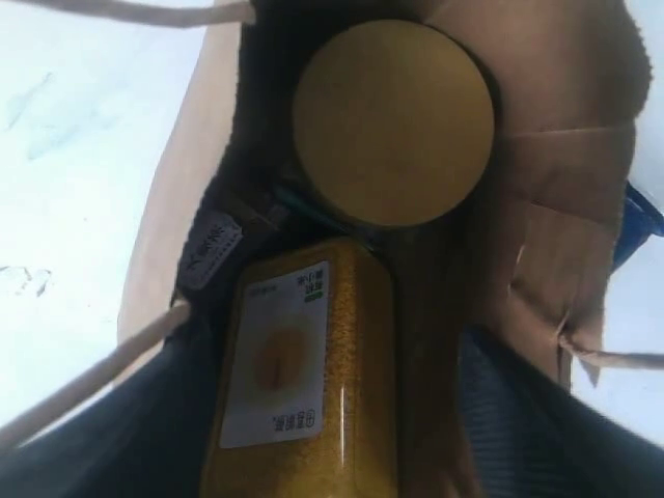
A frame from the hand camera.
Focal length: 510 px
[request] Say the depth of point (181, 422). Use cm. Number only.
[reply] 9.6
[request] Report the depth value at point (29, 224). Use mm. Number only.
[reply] 396
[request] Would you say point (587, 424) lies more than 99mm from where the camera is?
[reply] no
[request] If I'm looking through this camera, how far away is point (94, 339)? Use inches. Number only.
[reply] 15.1
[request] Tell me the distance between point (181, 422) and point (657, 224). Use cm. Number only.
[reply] 38.5
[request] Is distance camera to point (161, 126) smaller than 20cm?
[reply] no
